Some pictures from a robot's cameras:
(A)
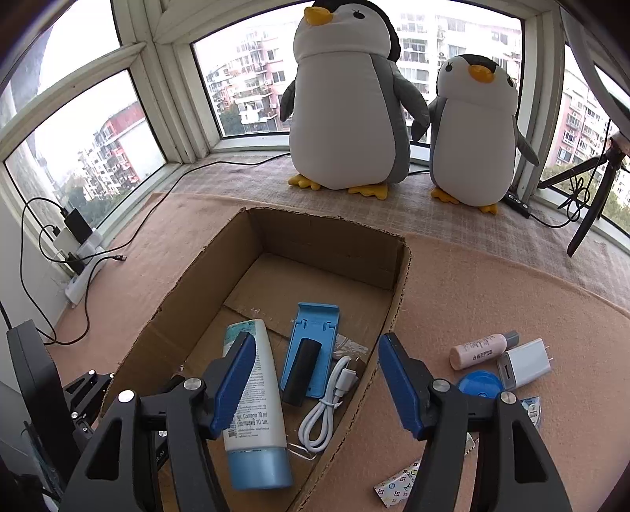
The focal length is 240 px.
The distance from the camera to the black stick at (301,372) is 17 cm.
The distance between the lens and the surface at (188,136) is 47 cm.
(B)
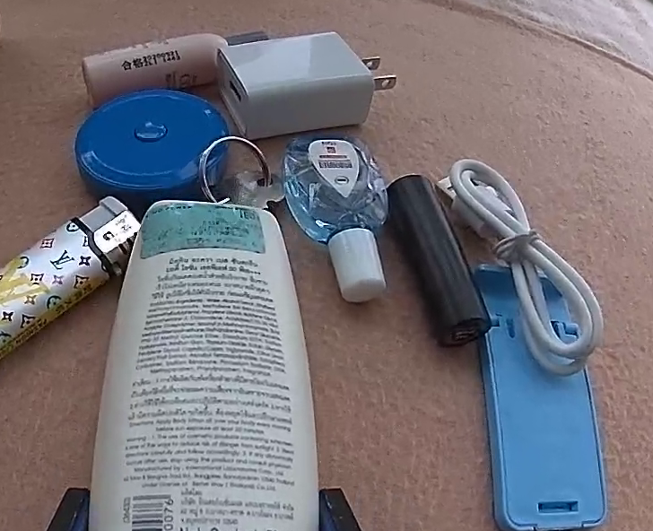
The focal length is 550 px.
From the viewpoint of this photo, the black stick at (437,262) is 15 cm away.
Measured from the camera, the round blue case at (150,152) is 16 cm away.
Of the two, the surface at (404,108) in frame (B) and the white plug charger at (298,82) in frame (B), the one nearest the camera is the white plug charger at (298,82) in frame (B).
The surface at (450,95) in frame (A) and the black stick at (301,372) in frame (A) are 33 cm apart.
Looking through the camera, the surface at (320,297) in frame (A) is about 23 cm away.
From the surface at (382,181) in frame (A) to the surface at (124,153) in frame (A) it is 57 cm.
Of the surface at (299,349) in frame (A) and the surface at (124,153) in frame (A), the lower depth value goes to the surface at (299,349) in frame (A).
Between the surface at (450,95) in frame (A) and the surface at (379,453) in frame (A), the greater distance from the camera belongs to the surface at (450,95) in frame (A).
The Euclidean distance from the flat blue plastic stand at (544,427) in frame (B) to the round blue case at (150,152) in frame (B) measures 14 cm.
